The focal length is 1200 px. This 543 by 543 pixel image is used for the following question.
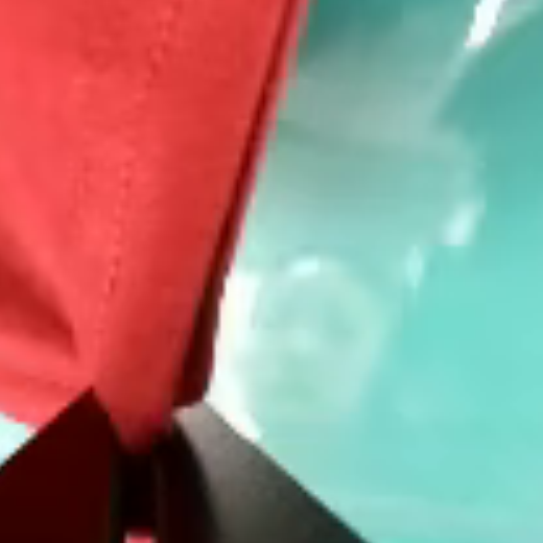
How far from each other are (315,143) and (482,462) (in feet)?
0.285

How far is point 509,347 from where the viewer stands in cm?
24.3

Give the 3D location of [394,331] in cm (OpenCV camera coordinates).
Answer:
(2.4, 1.2, 24.7)

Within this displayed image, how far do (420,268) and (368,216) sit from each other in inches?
0.59

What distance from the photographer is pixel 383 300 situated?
242 millimetres

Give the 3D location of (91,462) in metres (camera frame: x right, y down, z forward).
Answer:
(-0.020, 0.021, 0.133)

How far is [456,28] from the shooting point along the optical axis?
0.200 meters

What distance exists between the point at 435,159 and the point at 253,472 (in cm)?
10.0

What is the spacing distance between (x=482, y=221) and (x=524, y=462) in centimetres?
6.4

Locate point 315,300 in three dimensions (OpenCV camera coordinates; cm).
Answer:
(0.9, 0.6, 24.5)

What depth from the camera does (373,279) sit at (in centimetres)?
23.9

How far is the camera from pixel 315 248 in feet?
0.775

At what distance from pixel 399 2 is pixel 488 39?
0.050ft

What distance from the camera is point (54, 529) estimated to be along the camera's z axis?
0.115 metres

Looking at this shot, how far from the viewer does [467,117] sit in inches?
8.28

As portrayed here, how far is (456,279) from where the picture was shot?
0.769ft

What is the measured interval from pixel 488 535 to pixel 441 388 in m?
0.046

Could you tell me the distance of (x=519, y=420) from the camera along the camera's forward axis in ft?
0.840
